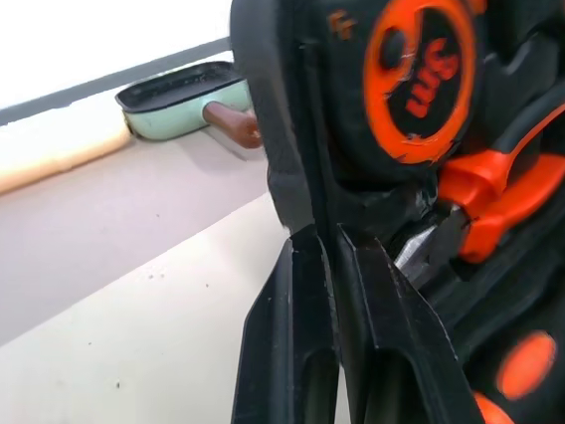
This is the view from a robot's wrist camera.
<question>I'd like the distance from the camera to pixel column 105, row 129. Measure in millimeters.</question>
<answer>454</answer>
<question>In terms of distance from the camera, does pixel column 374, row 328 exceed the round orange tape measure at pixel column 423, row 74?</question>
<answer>No.</answer>
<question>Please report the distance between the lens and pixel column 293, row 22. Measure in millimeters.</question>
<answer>79</answer>
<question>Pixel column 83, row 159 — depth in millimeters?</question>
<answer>450</answer>
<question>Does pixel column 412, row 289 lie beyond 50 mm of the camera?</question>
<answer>Yes.</answer>
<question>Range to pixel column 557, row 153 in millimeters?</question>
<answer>163</answer>
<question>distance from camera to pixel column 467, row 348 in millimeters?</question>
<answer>129</answer>
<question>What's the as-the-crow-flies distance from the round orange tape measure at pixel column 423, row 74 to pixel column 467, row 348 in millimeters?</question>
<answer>91</answer>
